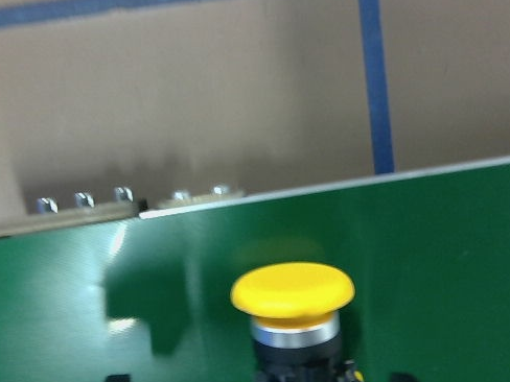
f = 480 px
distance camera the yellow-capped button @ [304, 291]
164 mm, roughly.

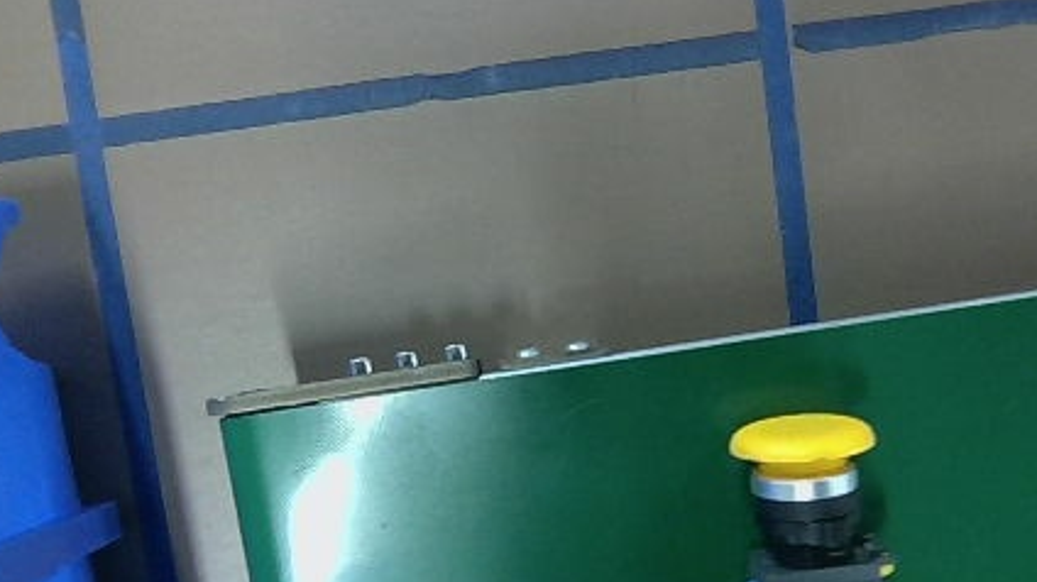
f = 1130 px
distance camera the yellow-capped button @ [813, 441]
322 mm, roughly.

